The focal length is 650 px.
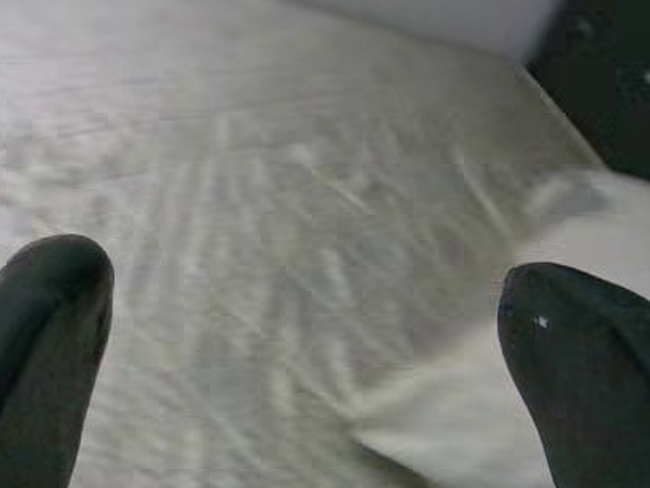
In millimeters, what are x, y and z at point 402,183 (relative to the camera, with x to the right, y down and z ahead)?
(109, -85, 928)

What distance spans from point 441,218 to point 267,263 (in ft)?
0.982

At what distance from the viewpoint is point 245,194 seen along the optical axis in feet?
2.530

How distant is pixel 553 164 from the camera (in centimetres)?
115.7

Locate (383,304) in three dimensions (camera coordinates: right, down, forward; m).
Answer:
(0.062, 0.065, 0.701)

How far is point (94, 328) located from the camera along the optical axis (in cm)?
9.0

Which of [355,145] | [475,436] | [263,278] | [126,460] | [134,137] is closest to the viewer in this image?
[126,460]

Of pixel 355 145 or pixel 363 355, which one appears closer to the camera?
pixel 363 355

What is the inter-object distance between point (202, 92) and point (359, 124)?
0.254 m

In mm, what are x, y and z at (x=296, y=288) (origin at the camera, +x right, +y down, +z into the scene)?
(-30, 46, 671)

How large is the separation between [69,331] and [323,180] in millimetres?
788

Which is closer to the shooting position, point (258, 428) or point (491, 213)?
point (258, 428)

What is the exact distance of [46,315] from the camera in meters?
0.073

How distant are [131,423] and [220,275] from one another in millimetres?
198

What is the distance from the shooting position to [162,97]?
34.97 inches

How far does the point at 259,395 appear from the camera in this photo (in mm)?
546

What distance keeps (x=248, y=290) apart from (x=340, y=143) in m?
0.380

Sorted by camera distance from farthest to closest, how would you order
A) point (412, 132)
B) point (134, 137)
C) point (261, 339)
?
1. point (412, 132)
2. point (134, 137)
3. point (261, 339)

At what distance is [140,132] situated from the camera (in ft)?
2.626

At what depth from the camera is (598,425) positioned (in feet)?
0.268

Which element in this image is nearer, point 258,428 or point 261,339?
point 258,428

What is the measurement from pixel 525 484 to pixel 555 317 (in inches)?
17.02

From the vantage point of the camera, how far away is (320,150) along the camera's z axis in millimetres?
921
